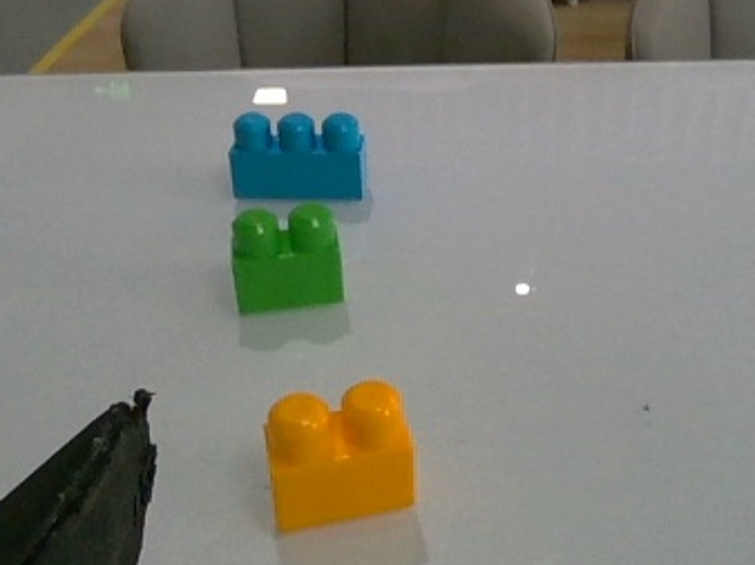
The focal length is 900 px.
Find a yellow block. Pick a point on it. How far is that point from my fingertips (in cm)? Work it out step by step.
Where the fingertips would meet: at (487, 388), depth ≈ 10.2 cm
Yellow block: at (340, 456), depth ≈ 38.2 cm
Forward = object depth - fingertip depth = 38.2 - 10.2 = 28.0 cm
Right of the fingertips ≈ -3.8 cm
Down from the fingertips ≈ 8.8 cm
Distance = √(forward² + right² + down²) = √(28.0² + (-3.8)² + 8.8²) = 29.6 cm
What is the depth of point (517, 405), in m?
0.47
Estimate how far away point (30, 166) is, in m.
0.72
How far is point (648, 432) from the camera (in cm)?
44.8
